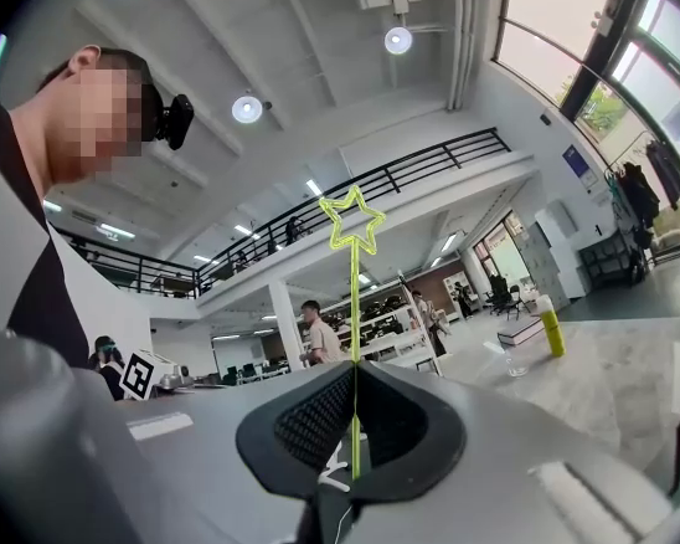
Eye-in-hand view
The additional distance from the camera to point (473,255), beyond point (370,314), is 2.11 metres.
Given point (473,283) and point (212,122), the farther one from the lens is point (473,283).
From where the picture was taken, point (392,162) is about 3.17 metres away.
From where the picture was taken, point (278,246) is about 3.98 metres away.
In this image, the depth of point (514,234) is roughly 3.77 metres.
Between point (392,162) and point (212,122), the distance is 4.16 metres.
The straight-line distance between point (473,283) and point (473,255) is 0.96 metres.
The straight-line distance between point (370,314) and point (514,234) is 4.58 metres.
